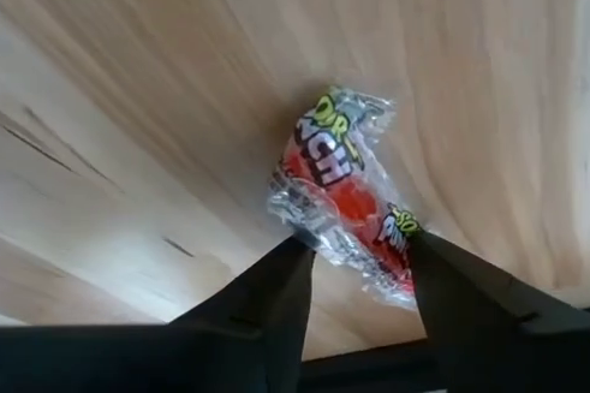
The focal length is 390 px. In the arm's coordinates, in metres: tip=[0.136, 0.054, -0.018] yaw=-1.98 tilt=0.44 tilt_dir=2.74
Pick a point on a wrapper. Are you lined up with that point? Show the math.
Wrapper: pixel (375, 260)
Going straight down, the gripper lands at: (366, 243)
Offset right in the image: about 0.001 m
Offset up in the image: about 0.006 m, after correcting for the viewing angle (in raw pixels, the point is below the landing spot)
Image right, in the arm's axes = (cos(yaw), sin(yaw)) = (cos(-1.98), sin(-1.98)) = (-0.398, -0.917)
Image up, in the arm's axes = (-sin(yaw), cos(yaw)) = (0.917, -0.398)
Move = offset right * image right + offset up * image up = 0.001 * (-0.398, -0.917) + 0.006 * (0.917, -0.398) = (0.005, -0.003) m
New position = tip + move = (0.136, 0.054) + (0.005, -0.003) = (0.141, 0.051) m
Distance to move = sqrt(0.005^2 + (-0.003)^2) = 0.006 m
Lined up (within 0.02 m)? 0.006 < 0.02, so yes
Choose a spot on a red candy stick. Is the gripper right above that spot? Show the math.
Red candy stick: pixel (345, 195)
Going straight down, the gripper lands at: (366, 243)
Offset right in the image: about -0.007 m
Offset up in the image: about 0.030 m
Image right, in the arm's axes = (cos(yaw), sin(yaw)) = (cos(-1.98), sin(-1.98)) = (-0.398, -0.917)
Image up, in the arm's axes = (-sin(yaw), cos(yaw)) = (0.917, -0.398)
Move = offset right * image right + offset up * image up = -0.007 * (-0.398, -0.917) + 0.030 * (0.917, -0.398) = (0.030, -0.006) m
New position = tip + move = (0.136, 0.054) + (0.030, -0.006) = (0.166, 0.048) m
Distance to move = sqrt(0.030^2 + (-0.006)^2) = 0.031 m
Lined up (within 0.02 m)? 0.031 >= 0.02, so no
